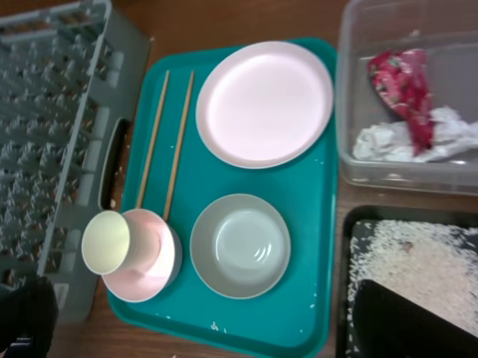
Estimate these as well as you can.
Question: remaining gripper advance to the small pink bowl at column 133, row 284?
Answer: Around 25.8cm forward.

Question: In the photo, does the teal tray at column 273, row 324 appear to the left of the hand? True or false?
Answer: false

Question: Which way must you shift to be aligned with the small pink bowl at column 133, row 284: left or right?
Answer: The answer is left.

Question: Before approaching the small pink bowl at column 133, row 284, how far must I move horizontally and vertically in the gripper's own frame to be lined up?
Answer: Move the gripper 9.4cm left and 23.6cm down.

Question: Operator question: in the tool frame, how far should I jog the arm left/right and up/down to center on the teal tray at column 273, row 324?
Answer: It's 8.2cm right and 24.9cm down.

